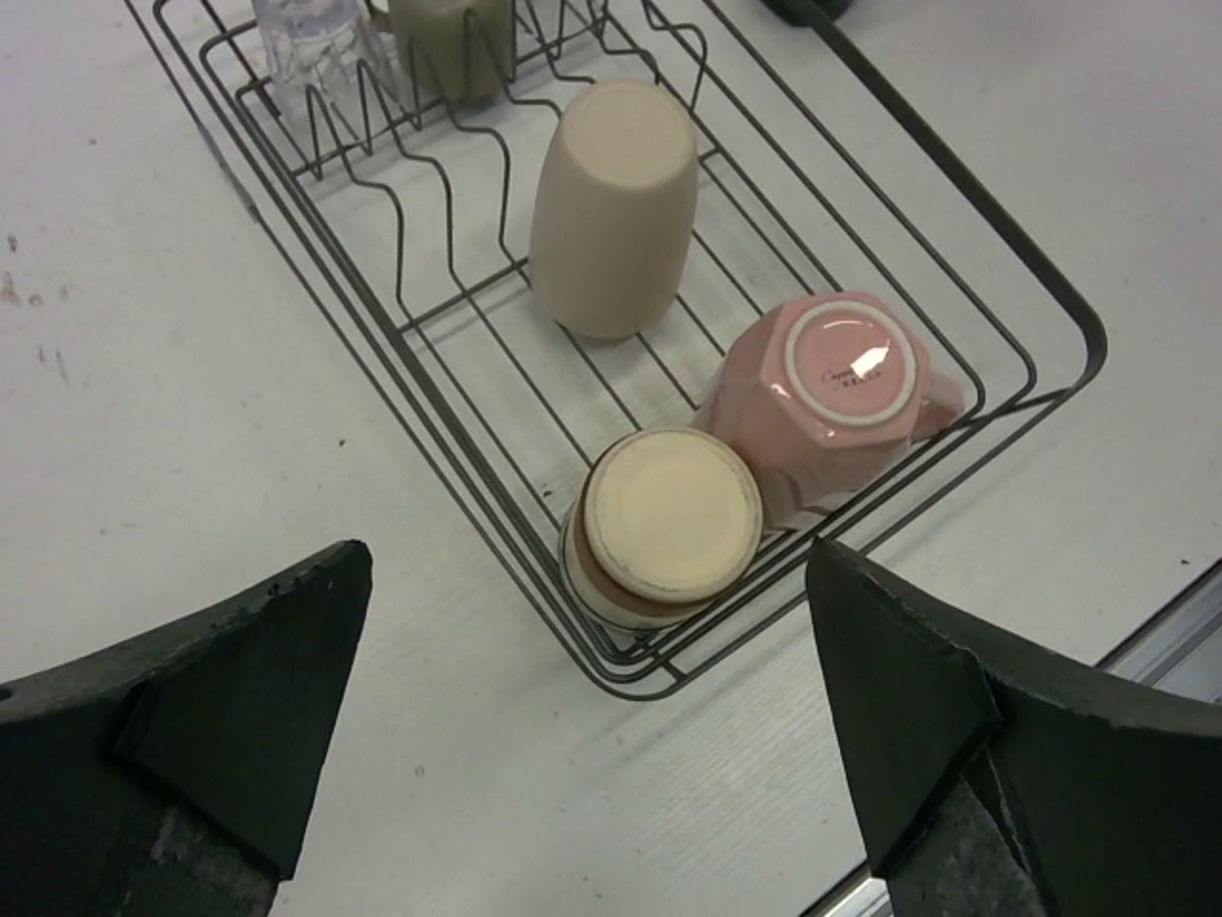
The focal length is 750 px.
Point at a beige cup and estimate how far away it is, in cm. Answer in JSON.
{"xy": [617, 182], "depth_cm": 28.0}
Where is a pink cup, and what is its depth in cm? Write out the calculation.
Pixel: (825, 390)
Edge pixels: (739, 455), (909, 332)
Apparent size = √((909 − 739)² + (455 − 332)²) = 210 px
True size ≈ 7.5 cm
Distance from the camera = focal length × true size / apparent size = 750 × 7.5 / 210 = 26.8 cm
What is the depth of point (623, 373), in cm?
39.6
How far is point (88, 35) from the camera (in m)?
0.426
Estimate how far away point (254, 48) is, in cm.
43.4
